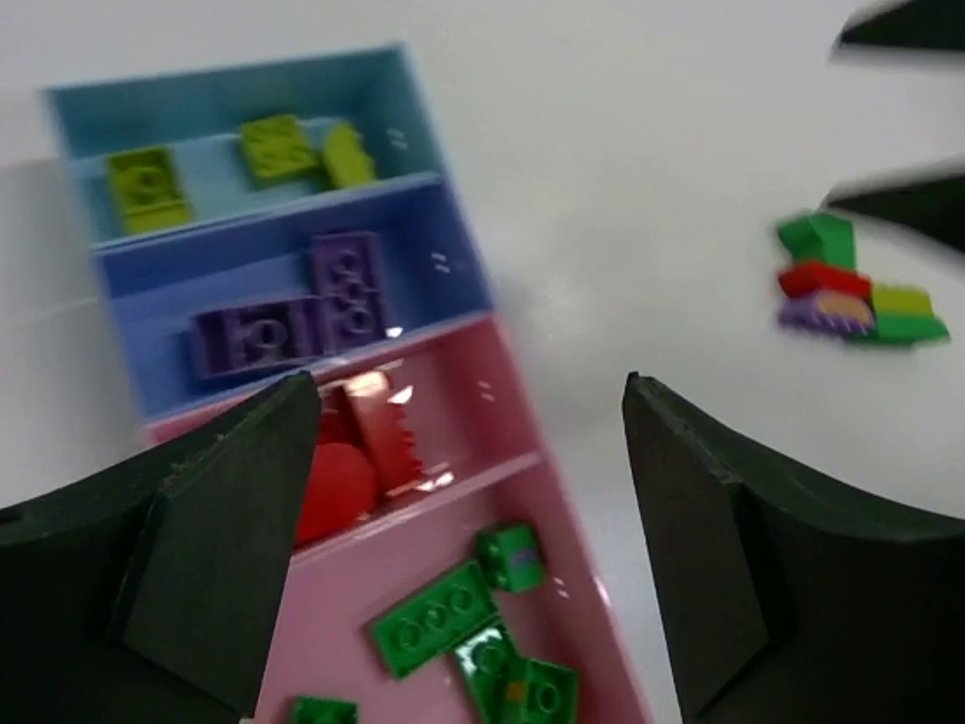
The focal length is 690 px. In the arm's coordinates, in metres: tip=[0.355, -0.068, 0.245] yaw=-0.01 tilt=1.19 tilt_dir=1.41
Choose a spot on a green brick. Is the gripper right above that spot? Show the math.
Green brick: at (451, 609)
Going straight down, the gripper lands at: (345, 456)
Offset right in the image ≈ 0.066 m
Offset up in the image ≈ -0.074 m
Image right, in the arm's axes = (cos(yaw), sin(yaw)) = (cos(-0.01), sin(-0.01)) = (1.000, -0.010)
Image up, in the arm's axes = (-sin(yaw), cos(yaw)) = (0.010, 1.000)
Move = offset right × image right + offset up × image up = 0.066 × (1.000, -0.010) + (-0.074) × (0.010, 1.000) = (0.065, -0.075) m
Goal = tip + move = (0.355, -0.068) + (0.065, -0.075) = (0.420, -0.143) m
Distance to move = √(0.065² + (-0.075)²) = 0.099 m
Lined up (within 0.02 m)? 0.099 ≥ 0.02, so no
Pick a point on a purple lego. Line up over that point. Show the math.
Purple lego: at (346, 260)
Going straight down, the gripper lands at: (345, 456)
Offset right in the image ≈ 0.000 m
Offset up in the image ≈ 0.106 m
Image right, in the arm's axes = (cos(yaw), sin(yaw)) = (cos(-0.01), sin(-0.01)) = (1.000, -0.010)
Image up, in the arm's axes = (-sin(yaw), cos(yaw)) = (0.010, 1.000)
Move = offset right × image right + offset up × image up = 0.000 × (1.000, -0.010) + 0.106 × (0.010, 1.000) = (0.001, 0.106) m
Goal = tip + move = (0.355, -0.068) + (0.001, 0.106) = (0.356, 0.038) m
Distance to move = √(0.001² + 0.106²) = 0.106 m
Lined up before moving (within 0.02 m)? 0.106 ≥ 0.02, so no
